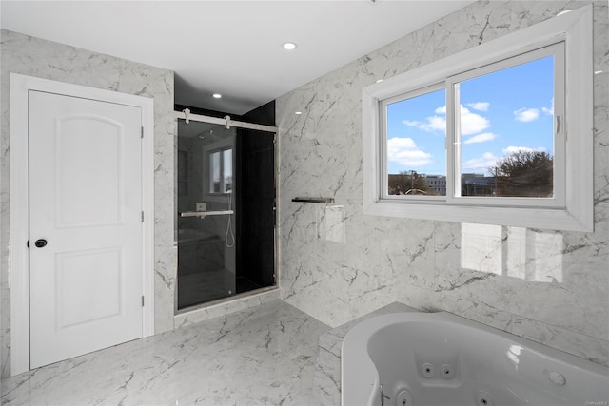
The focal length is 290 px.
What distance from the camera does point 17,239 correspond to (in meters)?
2.03

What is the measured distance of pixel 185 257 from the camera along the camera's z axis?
283 cm

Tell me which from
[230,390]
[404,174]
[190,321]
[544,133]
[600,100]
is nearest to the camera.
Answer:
[600,100]

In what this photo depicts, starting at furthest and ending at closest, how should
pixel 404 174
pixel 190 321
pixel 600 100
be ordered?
pixel 190 321
pixel 404 174
pixel 600 100

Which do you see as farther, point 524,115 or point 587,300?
point 524,115

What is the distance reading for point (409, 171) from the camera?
89.0 inches

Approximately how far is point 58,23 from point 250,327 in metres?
2.79

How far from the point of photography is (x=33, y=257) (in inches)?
82.9

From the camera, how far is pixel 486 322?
169 centimetres

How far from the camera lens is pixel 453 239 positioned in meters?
1.84

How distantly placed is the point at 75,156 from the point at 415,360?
9.26ft

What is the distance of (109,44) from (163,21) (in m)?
0.62

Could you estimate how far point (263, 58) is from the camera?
244cm

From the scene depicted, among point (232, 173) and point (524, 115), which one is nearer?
point (524, 115)

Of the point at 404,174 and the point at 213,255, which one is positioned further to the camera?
the point at 213,255

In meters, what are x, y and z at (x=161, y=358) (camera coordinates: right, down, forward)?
(-1.11, 1.21, 2.22)

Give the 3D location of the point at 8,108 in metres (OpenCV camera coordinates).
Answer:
(-2.07, -0.66, 2.00)

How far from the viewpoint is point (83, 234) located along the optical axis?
230 centimetres

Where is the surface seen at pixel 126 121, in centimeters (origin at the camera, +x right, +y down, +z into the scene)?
(-153, -70, 246)

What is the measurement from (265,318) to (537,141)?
2.67 meters

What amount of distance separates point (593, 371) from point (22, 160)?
138 inches

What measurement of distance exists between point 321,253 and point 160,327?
5.37 feet

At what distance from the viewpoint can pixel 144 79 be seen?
2.54 metres
